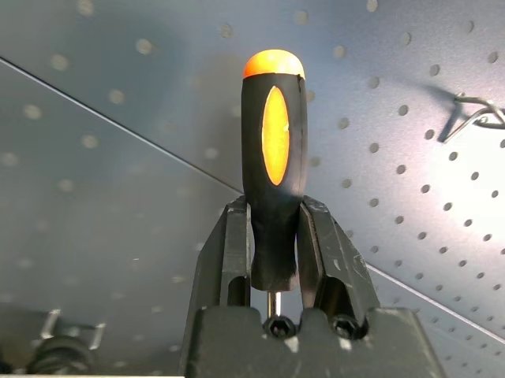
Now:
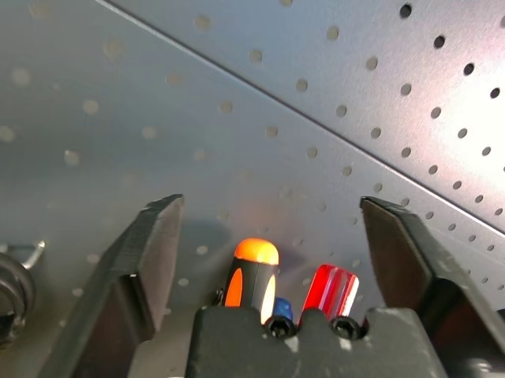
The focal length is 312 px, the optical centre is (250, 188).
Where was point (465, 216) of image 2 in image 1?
[446, 311]
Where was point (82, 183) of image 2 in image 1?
[143, 282]
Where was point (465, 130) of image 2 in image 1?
[445, 247]
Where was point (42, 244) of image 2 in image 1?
[102, 325]
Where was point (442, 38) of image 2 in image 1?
[428, 185]
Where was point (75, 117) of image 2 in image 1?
[148, 236]
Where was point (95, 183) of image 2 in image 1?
[153, 282]
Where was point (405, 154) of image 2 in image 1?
[398, 264]
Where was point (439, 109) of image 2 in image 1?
[425, 232]
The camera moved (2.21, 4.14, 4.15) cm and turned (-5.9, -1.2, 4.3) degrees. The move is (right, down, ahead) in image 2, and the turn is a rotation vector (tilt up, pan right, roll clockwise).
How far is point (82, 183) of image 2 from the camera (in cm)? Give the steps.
In image 1: (143, 282)
Lens distortion: small
Without the rotation = (143, 282) rotated by (5.9, 1.2, -4.3) degrees = (159, 255)
Parallax in x = 159 - 82 = 77 px
Pixels from centre = 159 - 250 = -91 px
Depth = (focal length * move right - pixels from centre * move ahead) / parallax = (312 * 2.21 - (-91) * 4.15) / 77 = (689.52 - (-377.65)) / 77 = 1067.17 / 77 = 13.9 cm
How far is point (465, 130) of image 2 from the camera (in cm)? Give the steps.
In image 1: (445, 247)
Lens distortion: small
Without the rotation = (445, 247) rotated by (5.9, 1.2, -4.3) degrees = (455, 200)
Parallax in y = 200 - 130 = 70 px
Pixels from centre = 200 - 188 = 12 px
Depth = (focal length * move down - pixels from centre * move ahead) / parallax = (312 * 4.14 - 12 * 4.15) / 70 = (1291.68 - 49.8) / 70 = 1241.88 / 70 = 17.7 cm
